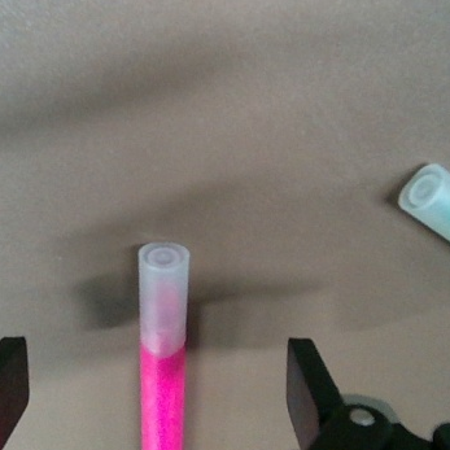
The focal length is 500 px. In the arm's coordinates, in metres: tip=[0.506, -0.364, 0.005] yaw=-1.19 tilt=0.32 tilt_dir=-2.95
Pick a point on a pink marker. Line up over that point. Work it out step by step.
Pink marker: at (164, 414)
Going straight down, the gripper lands at: (157, 365)
Gap right in the picture ≈ 0.001 m
Gap up in the picture ≈ -0.024 m
Picture right, in the arm's axes = (cos(yaw), sin(yaw)) = (cos(-1.19), sin(-1.19)) = (0.372, -0.928)
Picture up, in the arm's axes = (-sin(yaw), cos(yaw)) = (0.928, 0.372)
Move = gap right × picture right + gap up × picture up = 0.001 × (0.372, -0.928) + (-0.024) × (0.928, 0.372) = (-0.022, -0.010) m
Goal = tip + move = (0.506, -0.364) + (-0.022, -0.010) = (0.484, -0.374) m
Distance to move = √((-0.022)² + (-0.010)²) = 0.024 m
Lined up already (within 0.02 m)? 0.024 ≥ 0.02, so no
